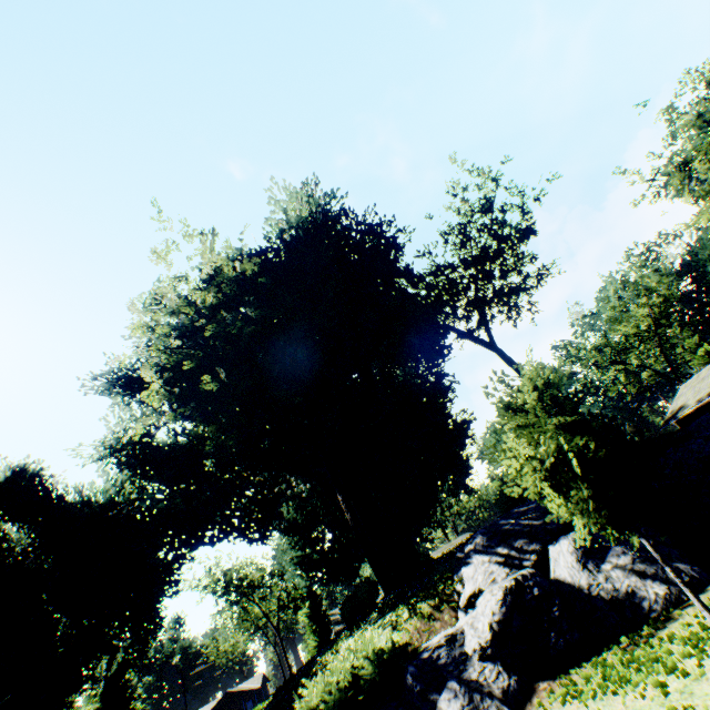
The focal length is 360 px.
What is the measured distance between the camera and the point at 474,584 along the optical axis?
9.54 metres

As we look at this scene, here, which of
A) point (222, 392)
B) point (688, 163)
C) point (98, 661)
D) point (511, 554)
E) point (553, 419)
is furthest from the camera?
point (98, 661)

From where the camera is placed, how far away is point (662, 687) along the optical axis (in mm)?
4805

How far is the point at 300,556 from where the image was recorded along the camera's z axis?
36.4 meters

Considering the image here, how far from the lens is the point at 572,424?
6613 mm

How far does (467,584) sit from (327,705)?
438 cm

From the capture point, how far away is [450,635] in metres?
8.59

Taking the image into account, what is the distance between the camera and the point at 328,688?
812cm

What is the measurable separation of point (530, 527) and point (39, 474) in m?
34.9

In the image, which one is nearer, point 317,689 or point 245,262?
point 317,689

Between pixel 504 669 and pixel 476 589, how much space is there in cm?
194

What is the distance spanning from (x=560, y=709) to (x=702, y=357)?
82.0 metres

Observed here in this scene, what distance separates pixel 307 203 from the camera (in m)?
21.4

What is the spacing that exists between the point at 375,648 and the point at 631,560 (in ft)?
20.2

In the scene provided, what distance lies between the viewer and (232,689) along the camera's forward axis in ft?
240

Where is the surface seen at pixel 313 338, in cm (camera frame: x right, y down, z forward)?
(-331, -128, 2820)

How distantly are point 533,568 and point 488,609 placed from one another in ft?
4.87

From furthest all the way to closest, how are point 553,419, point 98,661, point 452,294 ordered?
point 98,661 > point 452,294 > point 553,419

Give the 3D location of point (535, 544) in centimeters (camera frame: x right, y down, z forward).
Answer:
(489, 513, 962)

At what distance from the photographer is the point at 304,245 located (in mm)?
22203

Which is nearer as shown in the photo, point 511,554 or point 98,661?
point 511,554

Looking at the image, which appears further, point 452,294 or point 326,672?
point 452,294

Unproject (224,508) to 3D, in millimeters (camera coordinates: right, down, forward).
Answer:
(-8916, 10509, 24281)
